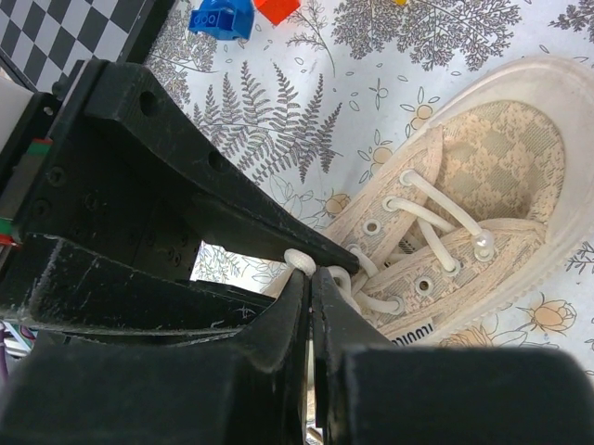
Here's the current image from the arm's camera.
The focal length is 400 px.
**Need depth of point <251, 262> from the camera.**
From the look of it, point <251, 262> is 305mm from the camera.

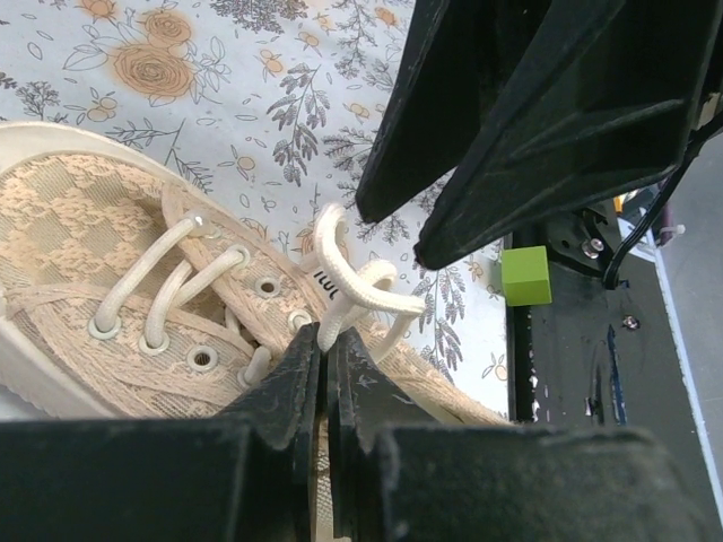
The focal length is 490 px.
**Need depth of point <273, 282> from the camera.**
From the look of it, point <273, 282> is 165mm from the camera.

